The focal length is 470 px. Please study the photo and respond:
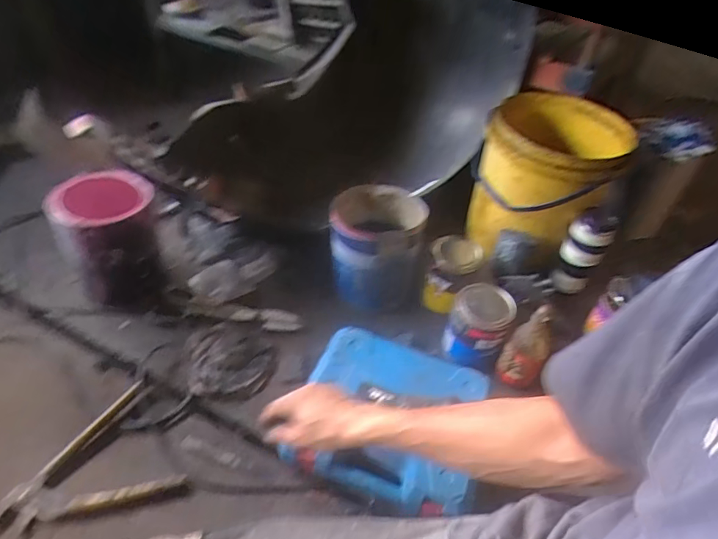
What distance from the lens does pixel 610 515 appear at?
0.389 meters

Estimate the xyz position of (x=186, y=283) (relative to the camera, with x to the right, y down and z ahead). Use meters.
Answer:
(-0.346, 0.027, 0.949)

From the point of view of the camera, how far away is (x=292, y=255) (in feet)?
3.268

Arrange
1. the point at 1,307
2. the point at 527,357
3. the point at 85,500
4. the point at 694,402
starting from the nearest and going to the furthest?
the point at 694,402 → the point at 85,500 → the point at 527,357 → the point at 1,307

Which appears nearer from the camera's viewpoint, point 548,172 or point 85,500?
point 85,500

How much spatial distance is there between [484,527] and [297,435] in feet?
0.705

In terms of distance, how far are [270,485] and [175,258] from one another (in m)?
0.497

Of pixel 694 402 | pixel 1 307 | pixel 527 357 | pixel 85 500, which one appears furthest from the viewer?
pixel 1 307

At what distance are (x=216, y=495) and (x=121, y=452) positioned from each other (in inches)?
6.11

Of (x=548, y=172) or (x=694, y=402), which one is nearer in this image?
(x=694, y=402)

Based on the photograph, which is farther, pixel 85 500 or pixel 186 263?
pixel 186 263

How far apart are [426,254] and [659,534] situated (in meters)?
0.648

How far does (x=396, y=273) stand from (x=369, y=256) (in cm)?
6.8

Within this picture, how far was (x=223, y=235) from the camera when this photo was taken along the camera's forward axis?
3.130 ft

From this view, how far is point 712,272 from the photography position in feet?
0.816

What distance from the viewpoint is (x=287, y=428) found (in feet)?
1.761

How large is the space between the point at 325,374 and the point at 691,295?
54.8 cm

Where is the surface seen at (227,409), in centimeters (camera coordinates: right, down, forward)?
(-21.2, 22.5, 76.3)

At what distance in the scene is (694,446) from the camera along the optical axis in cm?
23.9

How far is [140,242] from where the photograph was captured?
2.948 feet

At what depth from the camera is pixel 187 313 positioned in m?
0.897

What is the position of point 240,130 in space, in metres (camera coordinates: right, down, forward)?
(-0.249, -0.292, 0.993)

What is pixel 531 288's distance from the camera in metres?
0.898
